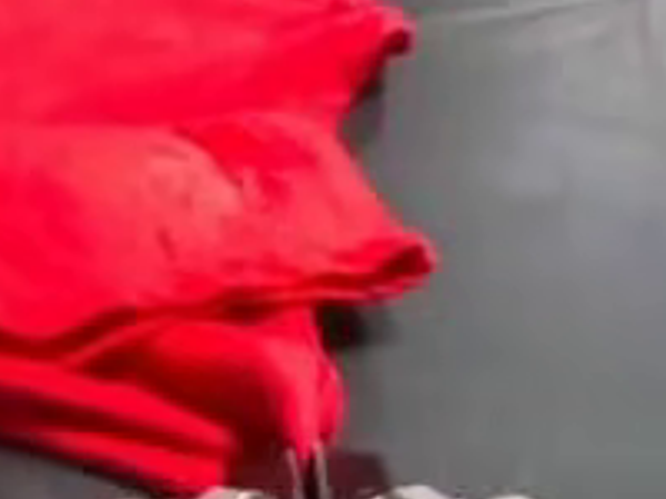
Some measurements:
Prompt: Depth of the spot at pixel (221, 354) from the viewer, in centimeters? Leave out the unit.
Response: 25.5

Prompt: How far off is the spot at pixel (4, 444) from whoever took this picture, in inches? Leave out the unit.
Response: 9.3

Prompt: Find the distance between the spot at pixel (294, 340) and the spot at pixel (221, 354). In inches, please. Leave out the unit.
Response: 0.7

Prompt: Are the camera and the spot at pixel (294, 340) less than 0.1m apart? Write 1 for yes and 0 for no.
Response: 0

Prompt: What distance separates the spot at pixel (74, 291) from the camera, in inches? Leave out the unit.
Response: 9.6

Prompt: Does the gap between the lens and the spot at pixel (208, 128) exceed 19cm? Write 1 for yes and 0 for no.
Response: 1

